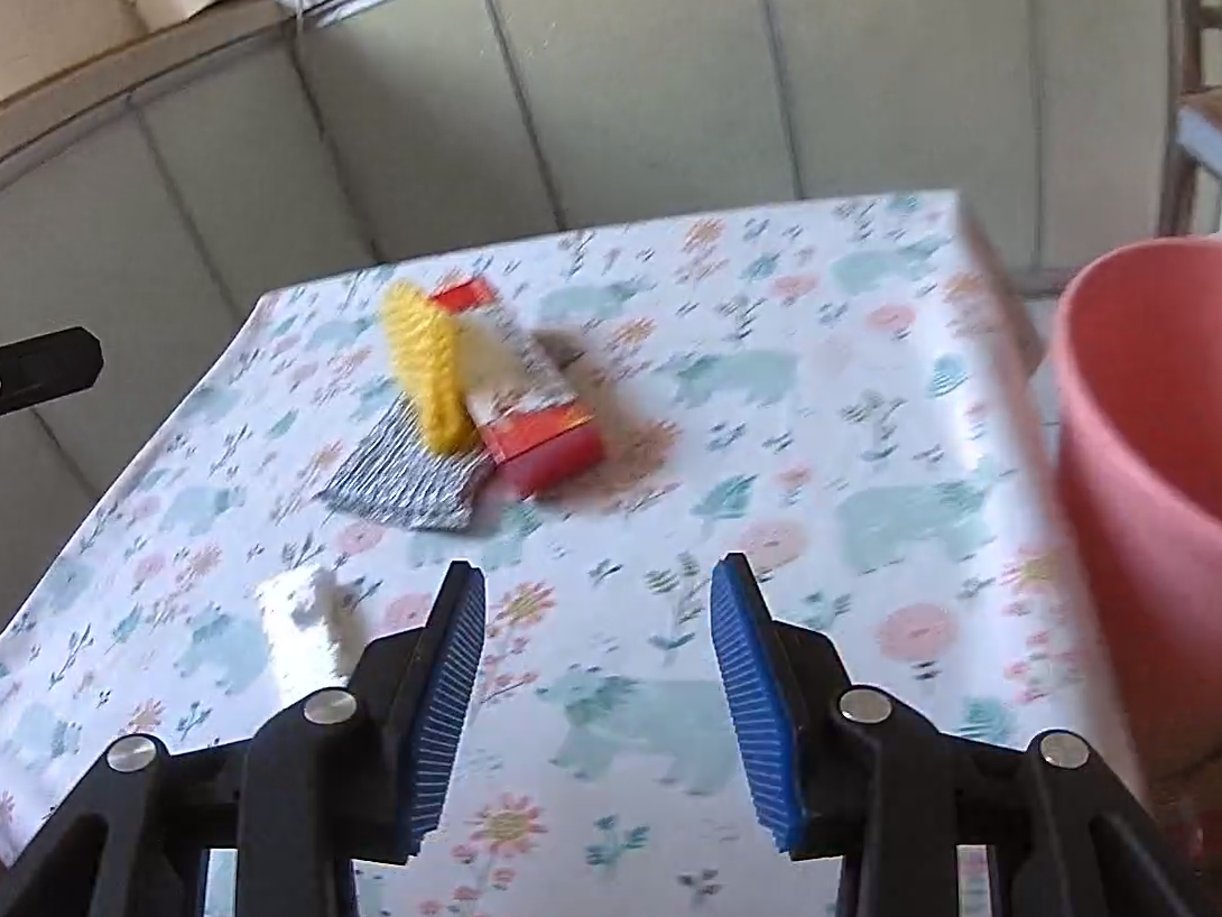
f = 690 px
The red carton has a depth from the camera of two hundred sixty-nine millimetres.
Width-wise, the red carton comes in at forty millimetres.
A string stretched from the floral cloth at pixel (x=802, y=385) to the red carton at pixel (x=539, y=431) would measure one hundred fourteen millimetres.
